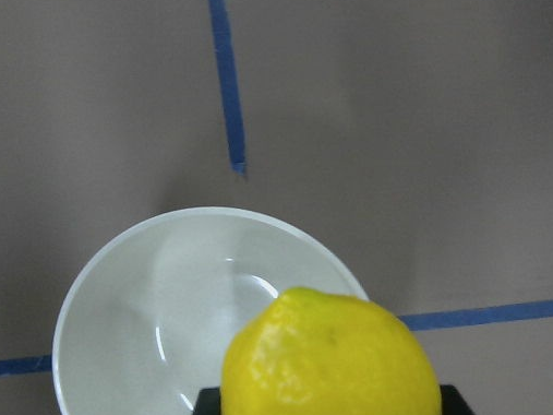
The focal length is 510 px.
what's the real distance pixel (545, 13) to pixel (80, 105)
Measure in millimetres. Answer in JSON.
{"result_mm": 261}

Depth to pixel (394, 4), please. Measure in millimetres. Answer in JSON.
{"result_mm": 277}

What's the z-distance of pixel (405, 63) from the camera? Measure in millimetres. Answer in JSON.
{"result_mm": 280}

Pixel (203, 7) is how far from the camera? Measure in millimetres. Answer in JSON.
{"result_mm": 284}

